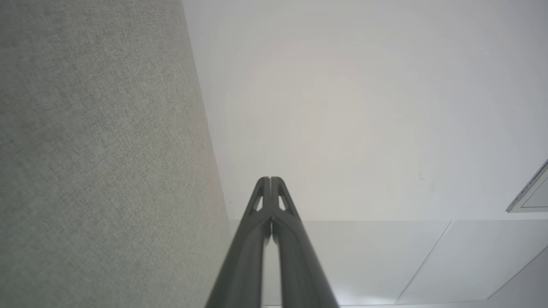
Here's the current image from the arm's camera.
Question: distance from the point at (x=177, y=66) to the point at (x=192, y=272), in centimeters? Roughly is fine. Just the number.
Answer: 28

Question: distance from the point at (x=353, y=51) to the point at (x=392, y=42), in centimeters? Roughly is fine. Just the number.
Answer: 7

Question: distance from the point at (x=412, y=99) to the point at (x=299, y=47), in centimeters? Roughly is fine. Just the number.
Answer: 27

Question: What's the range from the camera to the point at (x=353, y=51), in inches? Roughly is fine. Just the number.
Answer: 16

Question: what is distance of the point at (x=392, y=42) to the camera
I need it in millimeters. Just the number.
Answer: 386

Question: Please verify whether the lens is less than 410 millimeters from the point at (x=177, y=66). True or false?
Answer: True.

